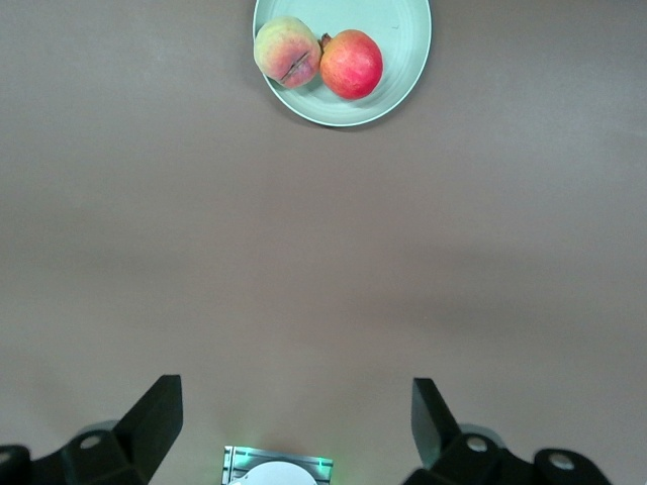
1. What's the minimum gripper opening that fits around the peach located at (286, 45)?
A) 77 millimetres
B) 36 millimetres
A
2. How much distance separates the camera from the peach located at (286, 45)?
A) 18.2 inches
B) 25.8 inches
A
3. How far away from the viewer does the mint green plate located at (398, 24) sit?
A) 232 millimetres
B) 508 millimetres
B
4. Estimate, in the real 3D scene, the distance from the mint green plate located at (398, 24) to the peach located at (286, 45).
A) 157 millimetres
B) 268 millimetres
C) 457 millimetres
A
